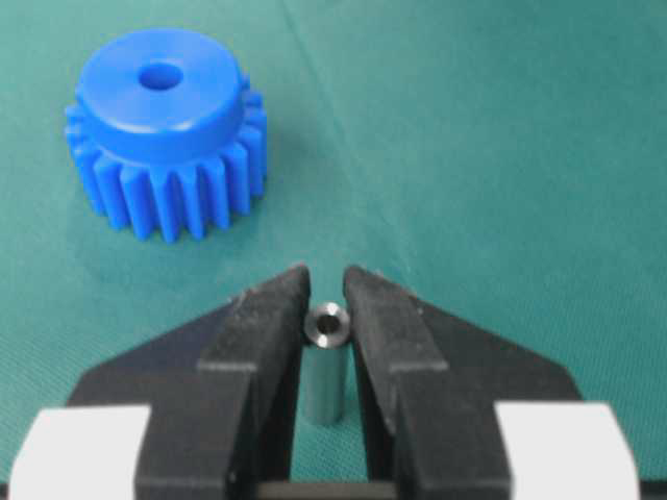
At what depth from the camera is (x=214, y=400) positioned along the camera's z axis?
7.7 centimetres

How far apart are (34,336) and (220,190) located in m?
0.07

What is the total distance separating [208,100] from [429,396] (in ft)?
0.50

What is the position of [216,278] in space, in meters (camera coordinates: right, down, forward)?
(-0.037, 0.006, 0.222)

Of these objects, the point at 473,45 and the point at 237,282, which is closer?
the point at 237,282

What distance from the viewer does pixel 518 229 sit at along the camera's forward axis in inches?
9.52

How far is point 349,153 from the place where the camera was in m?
0.26

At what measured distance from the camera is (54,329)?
207 millimetres

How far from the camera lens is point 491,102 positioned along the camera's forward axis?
281 millimetres

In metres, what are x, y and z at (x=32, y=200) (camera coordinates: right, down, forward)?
(-0.103, -0.021, 0.235)

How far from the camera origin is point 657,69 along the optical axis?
30.2cm

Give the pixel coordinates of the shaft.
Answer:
(326,359)

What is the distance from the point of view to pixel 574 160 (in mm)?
265

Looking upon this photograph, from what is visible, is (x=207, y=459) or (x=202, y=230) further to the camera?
(x=202, y=230)

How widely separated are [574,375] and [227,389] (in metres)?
0.16

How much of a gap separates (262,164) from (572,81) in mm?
148

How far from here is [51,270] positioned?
0.22m
